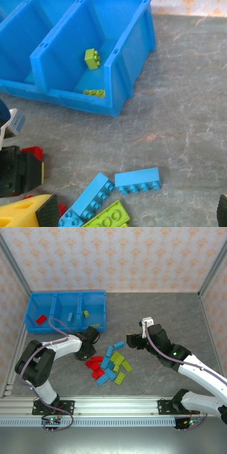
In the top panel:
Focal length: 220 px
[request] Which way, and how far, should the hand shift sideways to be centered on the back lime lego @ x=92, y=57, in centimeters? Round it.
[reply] My estimate is 10 cm left.
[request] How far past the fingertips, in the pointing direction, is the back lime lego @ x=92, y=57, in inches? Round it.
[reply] About 16 in, forward only.
